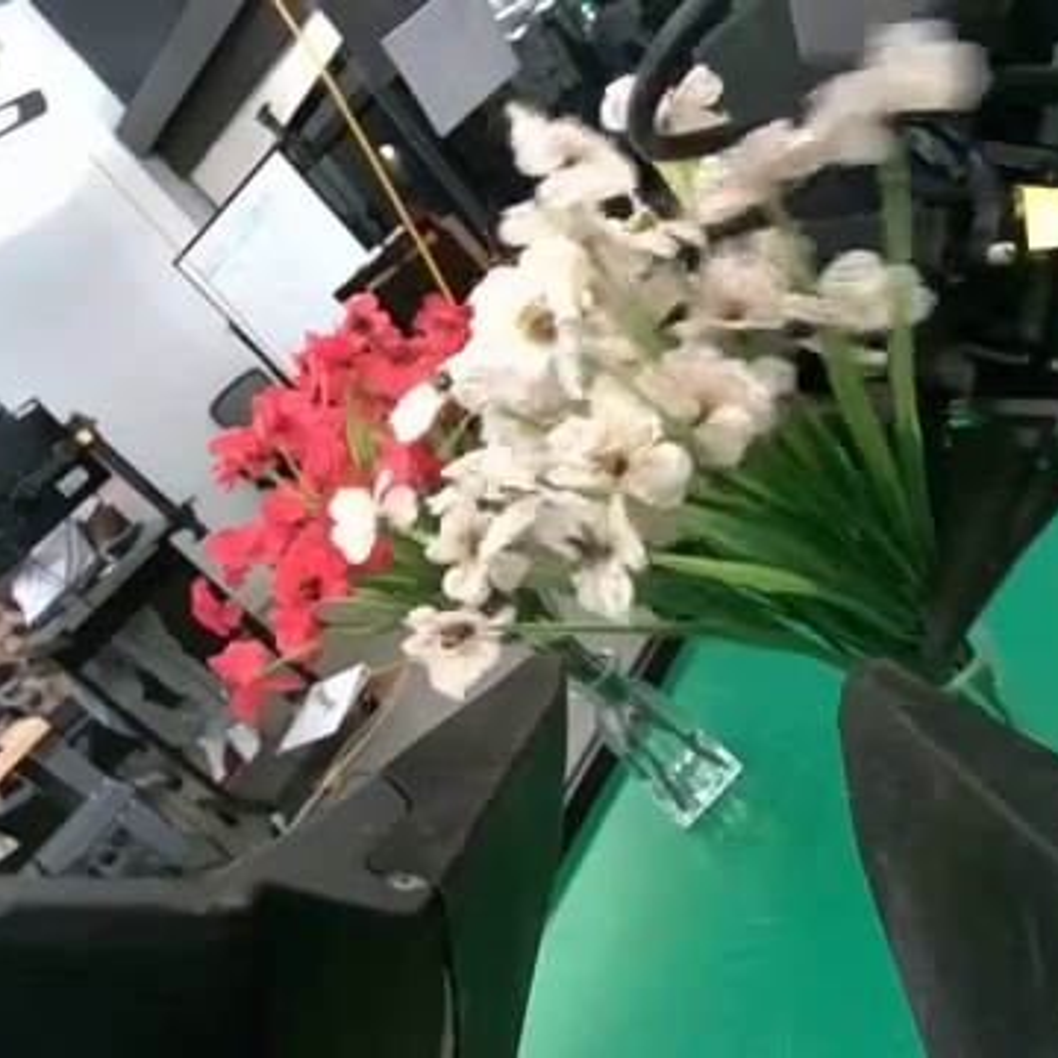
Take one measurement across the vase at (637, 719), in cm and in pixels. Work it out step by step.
Real size: about 4.4 cm
Edge pixels: (610, 747), (662, 695)
Size in the image = sqrt((662 - 610)^2 + (747 - 695)^2) = 74 px
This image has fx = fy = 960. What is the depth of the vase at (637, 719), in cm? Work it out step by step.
Depth = focal length * real size / size in the image = 960 * 4.4 / 74 = 57.1 cm
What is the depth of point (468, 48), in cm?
357.1
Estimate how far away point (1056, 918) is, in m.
0.065
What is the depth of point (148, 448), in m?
4.095
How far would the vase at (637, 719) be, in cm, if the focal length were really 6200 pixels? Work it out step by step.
Depth = focal length * real size / size in the image = 6200 * 4.4 / 74 = 368.6 cm
